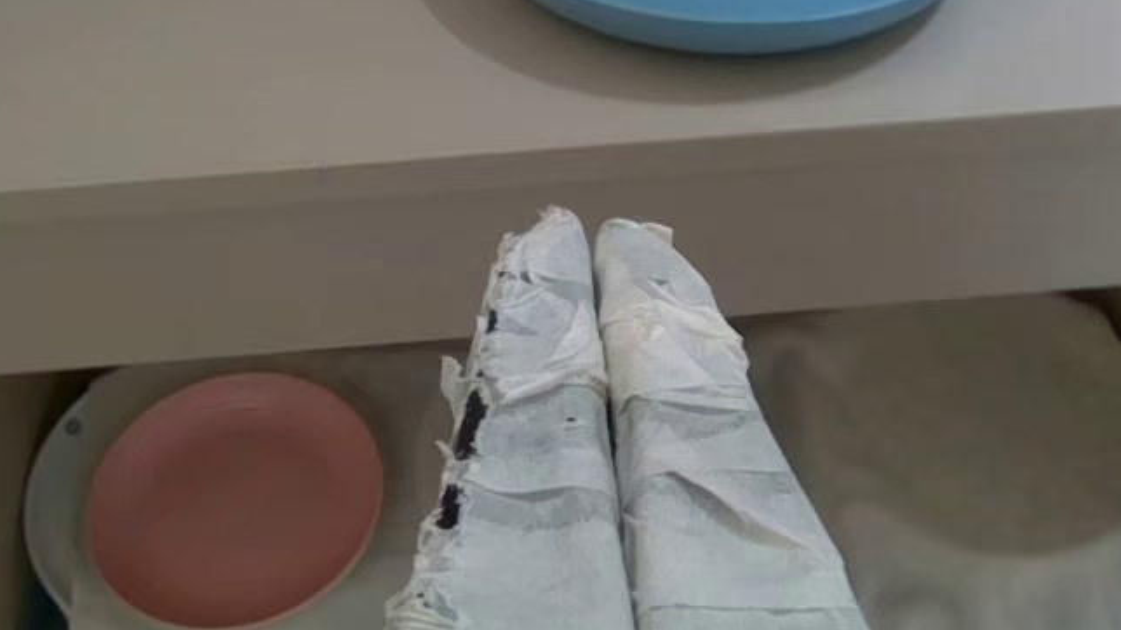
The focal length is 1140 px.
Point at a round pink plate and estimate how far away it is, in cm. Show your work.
Position in the image: (235, 498)
Edges: (110, 586), (359, 420)
Size in the image = √((359 - 110)² + (586 - 420)²) = 299 px
Physical size ≈ 19.8 cm
Distance = focal length · physical size / size in the image = 1140 · 19.8 / 299 = 75.5 cm
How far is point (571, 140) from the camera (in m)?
0.364
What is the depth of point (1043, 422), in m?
0.807
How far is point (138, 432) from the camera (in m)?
0.782
